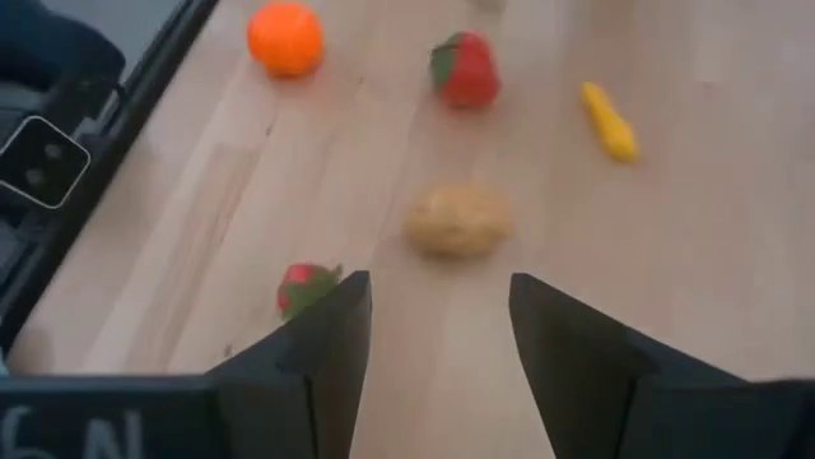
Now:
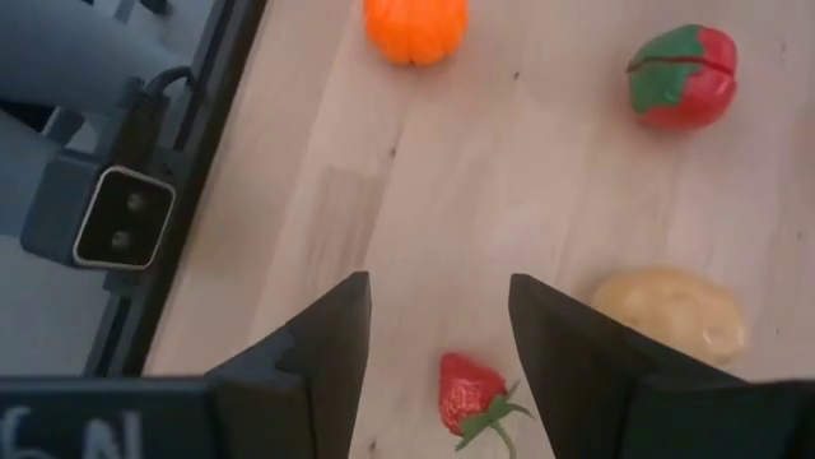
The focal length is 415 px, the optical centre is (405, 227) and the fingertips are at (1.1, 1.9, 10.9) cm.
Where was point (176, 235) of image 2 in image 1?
[86, 200]
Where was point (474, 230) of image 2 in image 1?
[325, 184]
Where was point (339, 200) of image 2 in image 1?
[223, 167]
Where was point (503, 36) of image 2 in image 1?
[352, 57]
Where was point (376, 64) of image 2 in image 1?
[261, 76]
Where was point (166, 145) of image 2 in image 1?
[90, 132]
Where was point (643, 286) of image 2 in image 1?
[440, 195]
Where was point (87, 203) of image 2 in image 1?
[8, 135]
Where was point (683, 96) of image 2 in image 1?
[455, 72]
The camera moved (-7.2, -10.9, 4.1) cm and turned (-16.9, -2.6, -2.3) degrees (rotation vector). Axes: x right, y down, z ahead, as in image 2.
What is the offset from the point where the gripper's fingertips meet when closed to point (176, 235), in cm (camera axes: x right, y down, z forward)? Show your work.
In image 1: (86, 200)
Lens distortion: small
With the camera's turn undone = (86, 200) rotated by (16.9, 2.6, 2.3) degrees = (98, 61)
Shift in y = 61 - 235 = -174 px
Pixels from centre = 61 - 227 = -166 px
Depth = (focal length · move down - pixels from centre · move ahead) / shift = (415 · (-10.9) - (-166) · 4.1) / (-174) = (-4523.5 - (-680.6)) / (-174) = -3842.9 / (-174) = 22.1 cm
Right of the camera = (x - centre x) · depth / focal length = (176 - 405) · 22.1 / 415 = -12.2 cm
Down from the camera = (y - centre y) · depth / focal length = (235 - 227) · 22.1 / 415 = 0.4 cm
Offset = (right, down, depth) - fingertips = (-12.2, 0.4, 22.1) - (1.1, 1.9, 10.9) = (-13.3, -1.5, 11.2) cm
If I closed now, would that point be between the fingertips? no
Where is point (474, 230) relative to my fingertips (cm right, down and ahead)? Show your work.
In image 1: (325, 184)
Lens distortion: small
With the camera's turn undone = (325, 184) rotated by (16.9, 2.6, 2.3) degrees = (343, 50)
Shift in y = 50 - 230 = -180 px
Pixels from centre = 50 - 227 = -177 px
Depth = (focal length · move down - pixels from centre · move ahead) / shift = (415 · (-10.9) - (-177) · 4.1) / (-180) = (-4523.5 - (-725.7)) / (-180) = -3797.8 / (-180) = 21.1 cm
Right of the camera = (x - centre x) · depth / focal length = (474 - 405) · 21.1 / 415 = 3.5 cm
Down from the camera = (y - centre y) · depth / focal length = (230 - 227) · 21.1 / 415 = 0.2 cm
Offset = (right, down, depth) - fingertips = (3.5, 0.2, 21.1) - (1.1, 1.9, 10.9) = (2.4, -1.7, 10.2) cm
If I closed now, would that point be between the fingertips? no
